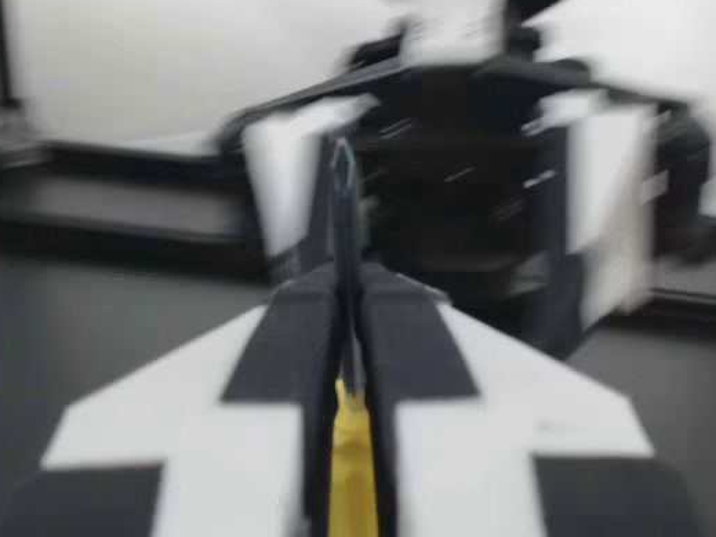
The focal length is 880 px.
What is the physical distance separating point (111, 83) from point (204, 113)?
0.098m

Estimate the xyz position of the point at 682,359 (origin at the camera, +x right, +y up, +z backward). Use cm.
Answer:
(22.5, -6.3, -61.3)

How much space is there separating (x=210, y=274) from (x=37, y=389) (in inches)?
7.10

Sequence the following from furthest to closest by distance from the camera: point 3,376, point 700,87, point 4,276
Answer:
point 700,87 > point 4,276 > point 3,376

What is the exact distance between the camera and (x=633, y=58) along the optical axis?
0.845 m

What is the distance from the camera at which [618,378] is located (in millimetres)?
586

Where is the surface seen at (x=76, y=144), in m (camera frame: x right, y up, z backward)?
(-0.274, 0.121, -0.856)

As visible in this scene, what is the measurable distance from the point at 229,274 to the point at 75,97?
0.326 meters

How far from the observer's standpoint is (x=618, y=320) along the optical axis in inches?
25.79

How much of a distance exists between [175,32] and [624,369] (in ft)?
1.783

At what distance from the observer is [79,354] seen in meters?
0.564

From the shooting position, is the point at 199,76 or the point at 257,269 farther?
the point at 199,76

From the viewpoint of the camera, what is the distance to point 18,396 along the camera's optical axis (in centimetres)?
51.8

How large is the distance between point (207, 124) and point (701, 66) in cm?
49.4

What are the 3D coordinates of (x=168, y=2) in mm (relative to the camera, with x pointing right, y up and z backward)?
(-184, 260, -854)

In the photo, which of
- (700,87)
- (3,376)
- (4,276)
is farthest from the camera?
(700,87)

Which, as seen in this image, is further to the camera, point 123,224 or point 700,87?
point 700,87

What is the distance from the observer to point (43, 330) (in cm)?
58.5

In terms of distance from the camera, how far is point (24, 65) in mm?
852

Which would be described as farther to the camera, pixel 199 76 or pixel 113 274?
pixel 199 76

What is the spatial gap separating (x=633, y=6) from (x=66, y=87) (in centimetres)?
55.6

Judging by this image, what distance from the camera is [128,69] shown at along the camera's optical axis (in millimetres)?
877

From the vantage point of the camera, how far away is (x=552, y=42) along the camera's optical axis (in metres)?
0.858
